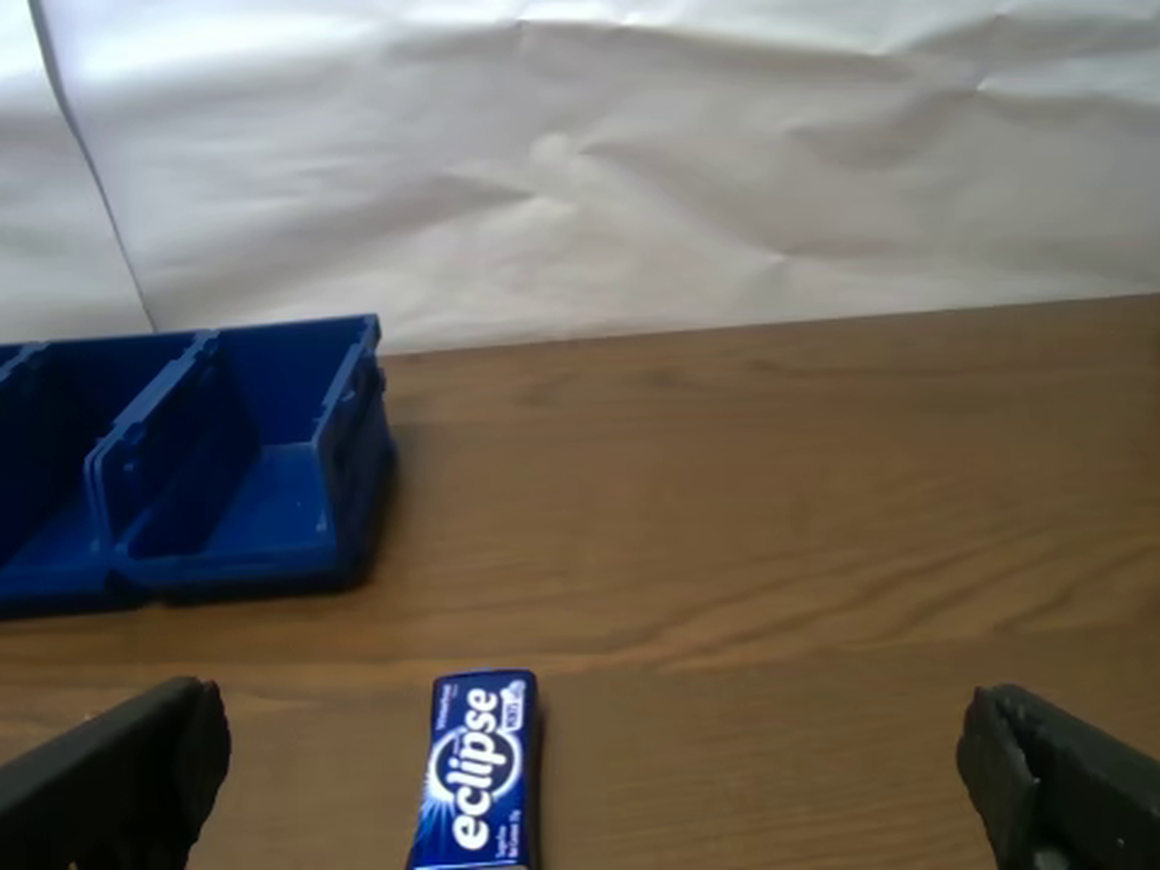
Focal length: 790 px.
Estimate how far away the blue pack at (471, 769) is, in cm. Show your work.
Physical size ~ 3.6 cm
Edge pixels: (426, 769), (537, 769)
Size in the image = 537 - 426 = 111 px
Depth = focal length * physical size / size in the image = 790 * 3.6 / 111 = 25.6 cm
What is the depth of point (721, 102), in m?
0.540
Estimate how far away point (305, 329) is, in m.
0.461
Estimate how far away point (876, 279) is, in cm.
62.0
